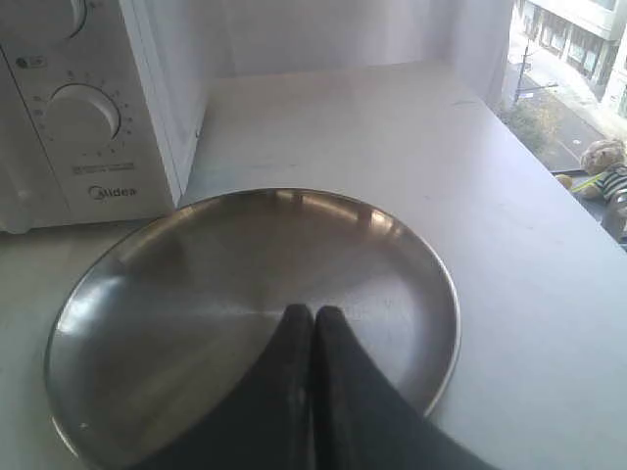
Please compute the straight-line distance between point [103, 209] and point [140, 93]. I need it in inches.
4.5 inches
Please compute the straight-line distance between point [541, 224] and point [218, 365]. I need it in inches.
10.9 inches
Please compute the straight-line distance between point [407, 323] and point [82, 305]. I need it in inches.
8.6 inches
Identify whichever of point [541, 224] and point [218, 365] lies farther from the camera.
Point [541, 224]
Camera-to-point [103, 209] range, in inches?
16.1 inches
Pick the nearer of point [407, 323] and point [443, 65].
Point [407, 323]
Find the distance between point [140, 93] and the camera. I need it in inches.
13.8 inches
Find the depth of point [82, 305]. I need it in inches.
13.1 inches
